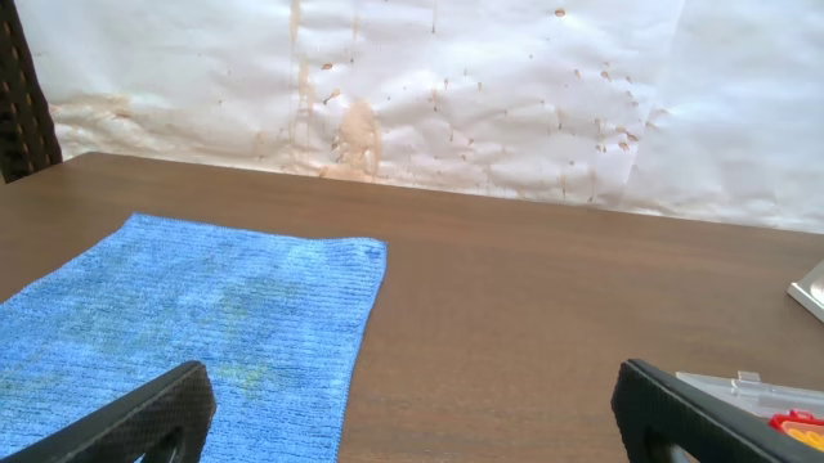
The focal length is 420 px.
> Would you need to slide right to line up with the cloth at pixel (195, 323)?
no
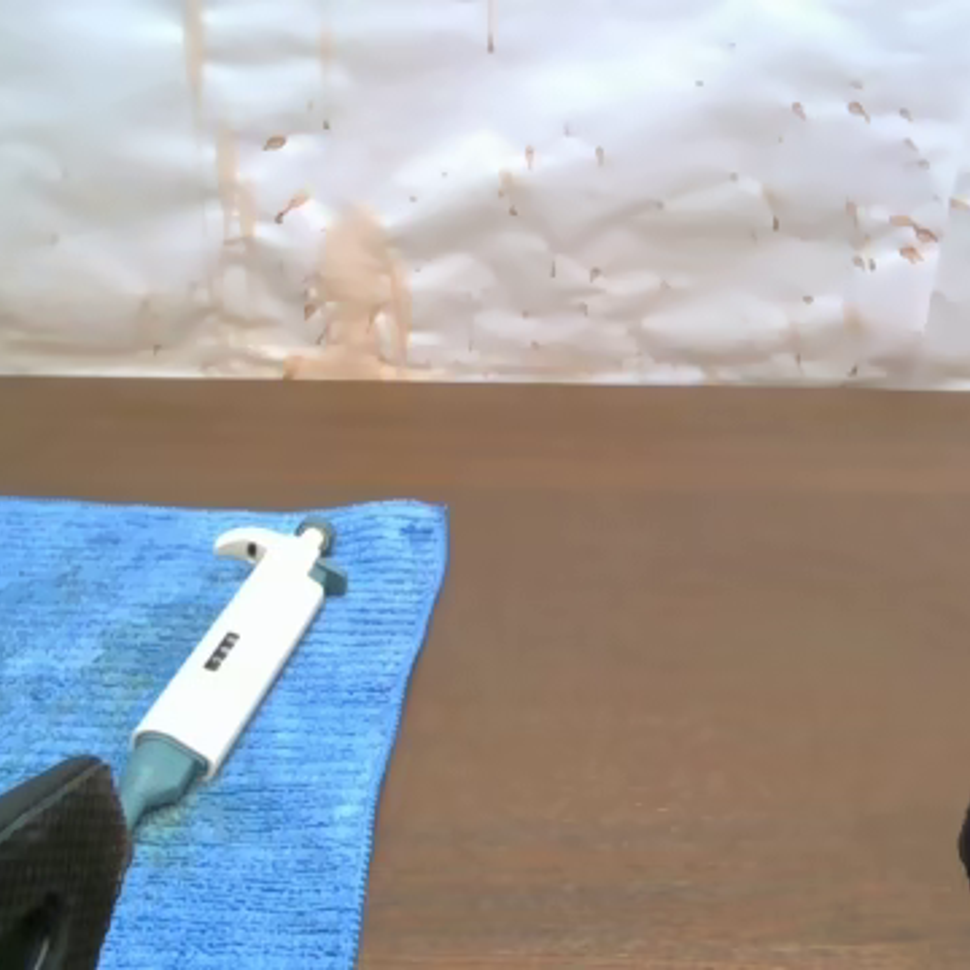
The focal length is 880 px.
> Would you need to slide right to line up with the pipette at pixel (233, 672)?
no
